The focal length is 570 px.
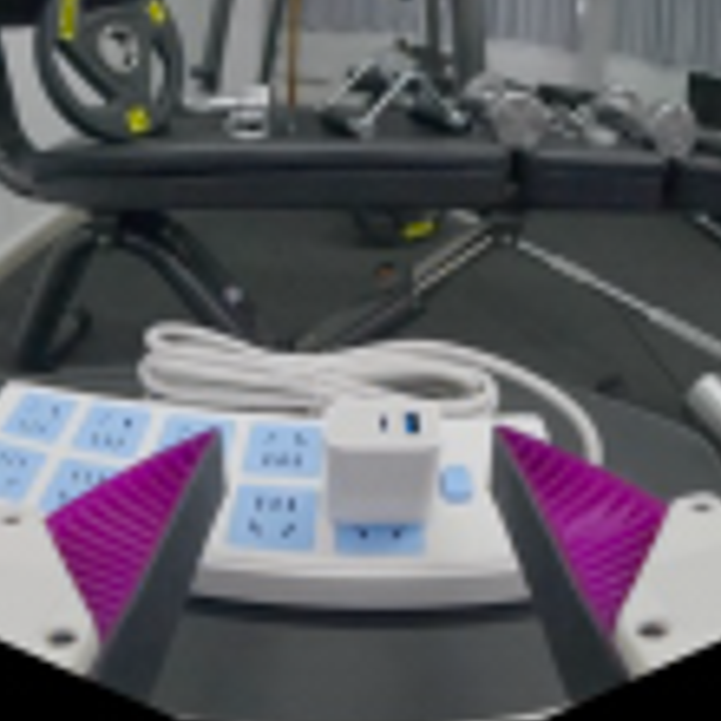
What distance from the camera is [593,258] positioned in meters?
1.95

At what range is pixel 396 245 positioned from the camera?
196.4 cm

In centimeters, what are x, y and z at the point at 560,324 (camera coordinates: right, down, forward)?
(55.3, -8.2, 153.1)

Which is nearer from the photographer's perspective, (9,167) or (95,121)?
(95,121)

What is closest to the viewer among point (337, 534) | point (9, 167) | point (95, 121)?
point (337, 534)

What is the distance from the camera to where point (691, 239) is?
216.8 centimetres

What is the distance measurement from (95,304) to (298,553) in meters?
1.46

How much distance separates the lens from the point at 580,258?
1.95 metres

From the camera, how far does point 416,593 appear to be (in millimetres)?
227

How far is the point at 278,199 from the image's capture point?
674mm

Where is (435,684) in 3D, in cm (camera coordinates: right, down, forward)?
(2.9, 13.6, 20.4)

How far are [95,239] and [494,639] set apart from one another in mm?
825

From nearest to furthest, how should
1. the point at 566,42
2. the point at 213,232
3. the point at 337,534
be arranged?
1. the point at 337,534
2. the point at 213,232
3. the point at 566,42

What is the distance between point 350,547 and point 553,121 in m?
0.74

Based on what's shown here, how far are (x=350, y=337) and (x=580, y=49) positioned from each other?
407.5cm

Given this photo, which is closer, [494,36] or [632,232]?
[632,232]

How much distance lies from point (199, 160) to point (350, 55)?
12.891 ft

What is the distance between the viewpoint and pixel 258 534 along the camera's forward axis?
0.23 m

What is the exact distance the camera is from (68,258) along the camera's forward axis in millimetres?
878

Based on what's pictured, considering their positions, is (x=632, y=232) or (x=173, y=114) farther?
(x=632, y=232)

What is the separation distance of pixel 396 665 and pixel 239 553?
0.08 metres

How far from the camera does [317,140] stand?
671 millimetres

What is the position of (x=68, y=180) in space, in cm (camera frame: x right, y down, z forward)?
(-38.5, -21.7, 65.6)
